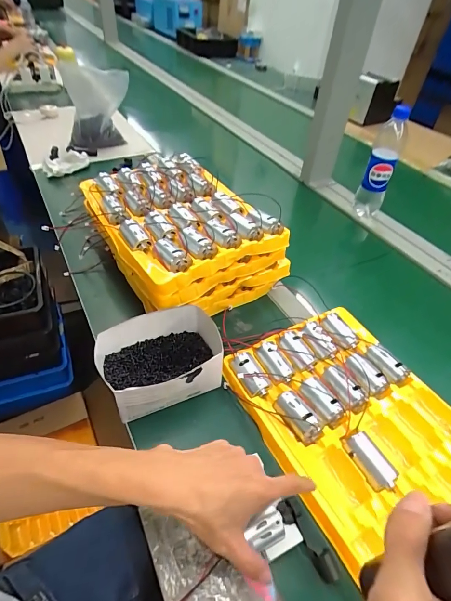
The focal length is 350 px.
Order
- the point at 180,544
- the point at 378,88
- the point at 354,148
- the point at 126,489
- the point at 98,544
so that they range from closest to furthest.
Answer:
the point at 126,489 → the point at 180,544 → the point at 98,544 → the point at 378,88 → the point at 354,148

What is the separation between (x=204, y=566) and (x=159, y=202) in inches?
19.85

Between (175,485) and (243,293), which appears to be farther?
(243,293)

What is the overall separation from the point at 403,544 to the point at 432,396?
360 millimetres

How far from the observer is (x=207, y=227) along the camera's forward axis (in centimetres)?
52.4

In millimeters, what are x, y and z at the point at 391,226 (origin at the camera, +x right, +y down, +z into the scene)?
(397, -178, 828)

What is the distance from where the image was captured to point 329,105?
0.851 metres

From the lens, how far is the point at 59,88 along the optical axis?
4.000 feet

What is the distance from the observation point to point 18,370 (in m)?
0.918

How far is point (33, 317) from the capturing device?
0.811m

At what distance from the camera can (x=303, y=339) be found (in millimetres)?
523

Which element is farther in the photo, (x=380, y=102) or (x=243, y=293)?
(x=380, y=102)

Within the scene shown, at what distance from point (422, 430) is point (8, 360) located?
91.0 cm

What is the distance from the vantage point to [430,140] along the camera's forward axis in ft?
4.690

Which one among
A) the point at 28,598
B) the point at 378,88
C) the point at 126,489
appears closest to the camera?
the point at 126,489

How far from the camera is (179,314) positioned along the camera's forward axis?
0.488m

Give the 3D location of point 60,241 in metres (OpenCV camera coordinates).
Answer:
(-0.335, -0.120, 0.706)

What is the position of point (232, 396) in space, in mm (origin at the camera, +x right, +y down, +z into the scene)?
(10, 133, 480)

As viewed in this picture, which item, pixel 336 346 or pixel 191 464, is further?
pixel 336 346

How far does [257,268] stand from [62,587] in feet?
1.623

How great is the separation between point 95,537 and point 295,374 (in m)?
0.368

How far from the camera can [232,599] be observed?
32.0cm

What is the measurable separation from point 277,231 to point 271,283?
0.327ft
